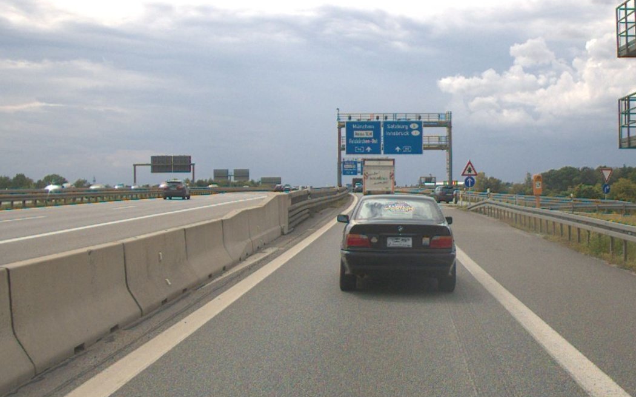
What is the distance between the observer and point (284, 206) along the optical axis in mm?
29387

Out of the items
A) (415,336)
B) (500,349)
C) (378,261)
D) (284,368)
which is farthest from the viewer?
(378,261)

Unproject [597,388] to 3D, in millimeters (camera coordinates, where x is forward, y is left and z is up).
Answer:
(7331, -2128, -1384)

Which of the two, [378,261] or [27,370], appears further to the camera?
[378,261]

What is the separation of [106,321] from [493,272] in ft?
28.8

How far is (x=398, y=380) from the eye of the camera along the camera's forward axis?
297 inches

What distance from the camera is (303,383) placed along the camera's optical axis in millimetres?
7561

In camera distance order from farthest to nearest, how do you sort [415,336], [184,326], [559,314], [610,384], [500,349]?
[559,314] > [184,326] > [415,336] > [500,349] > [610,384]

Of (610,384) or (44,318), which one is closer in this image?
(610,384)

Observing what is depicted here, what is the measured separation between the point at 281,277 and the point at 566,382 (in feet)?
29.2

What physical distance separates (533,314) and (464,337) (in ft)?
6.60

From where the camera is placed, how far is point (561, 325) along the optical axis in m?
10.6

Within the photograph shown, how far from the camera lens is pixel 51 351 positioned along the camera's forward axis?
8.28 m

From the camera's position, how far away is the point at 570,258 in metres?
20.6

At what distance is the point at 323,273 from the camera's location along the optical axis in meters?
16.8

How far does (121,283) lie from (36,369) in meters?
3.33

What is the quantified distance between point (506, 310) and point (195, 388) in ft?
18.4

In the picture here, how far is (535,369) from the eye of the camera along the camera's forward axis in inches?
317

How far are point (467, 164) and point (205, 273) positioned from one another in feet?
176

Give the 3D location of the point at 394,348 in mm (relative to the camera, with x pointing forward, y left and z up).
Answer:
(9124, -713, -1332)

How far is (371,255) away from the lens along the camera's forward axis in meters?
12.7

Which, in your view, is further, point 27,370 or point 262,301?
point 262,301

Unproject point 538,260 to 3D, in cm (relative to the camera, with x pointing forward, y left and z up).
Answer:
(1980, -453, -122)
